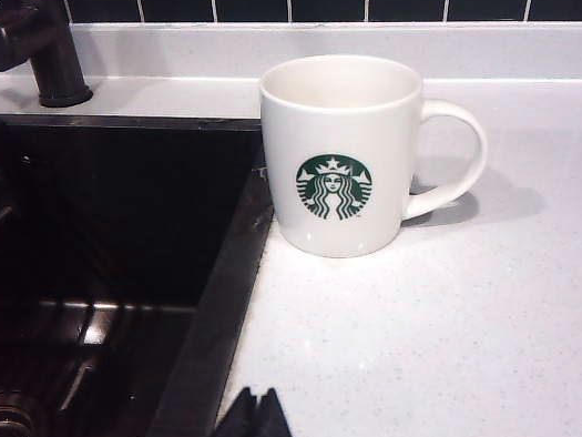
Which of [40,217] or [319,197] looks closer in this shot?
[319,197]

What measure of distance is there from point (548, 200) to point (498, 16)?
25.3cm

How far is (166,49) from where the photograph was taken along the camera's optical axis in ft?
1.765

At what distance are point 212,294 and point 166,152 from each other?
8.56 inches

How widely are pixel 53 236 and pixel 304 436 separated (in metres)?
0.389

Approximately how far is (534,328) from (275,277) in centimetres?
13.1

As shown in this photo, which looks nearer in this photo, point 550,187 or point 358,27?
point 550,187

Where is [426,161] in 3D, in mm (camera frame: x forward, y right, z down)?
(376, 102, -43)

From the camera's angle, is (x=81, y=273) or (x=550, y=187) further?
(x=81, y=273)

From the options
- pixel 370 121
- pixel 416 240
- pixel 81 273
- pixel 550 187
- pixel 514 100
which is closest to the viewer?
pixel 370 121

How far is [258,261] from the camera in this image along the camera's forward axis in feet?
0.925

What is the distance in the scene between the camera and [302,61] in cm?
29.1

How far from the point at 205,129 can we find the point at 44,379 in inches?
10.85

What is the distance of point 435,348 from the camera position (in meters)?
0.229

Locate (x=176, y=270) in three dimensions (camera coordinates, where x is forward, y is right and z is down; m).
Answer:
(0.508, -0.114, 0.051)

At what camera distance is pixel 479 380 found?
213 mm

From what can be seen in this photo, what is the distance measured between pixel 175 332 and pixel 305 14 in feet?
1.140

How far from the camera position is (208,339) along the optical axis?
23.2 cm

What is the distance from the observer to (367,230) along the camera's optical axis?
274 mm

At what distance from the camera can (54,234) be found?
1.637 ft

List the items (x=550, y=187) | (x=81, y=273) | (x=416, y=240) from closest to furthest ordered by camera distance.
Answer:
(x=416, y=240) → (x=550, y=187) → (x=81, y=273)

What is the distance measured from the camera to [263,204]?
0.328 m

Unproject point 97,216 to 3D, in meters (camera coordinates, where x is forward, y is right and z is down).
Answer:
(0.483, -0.182, -0.002)
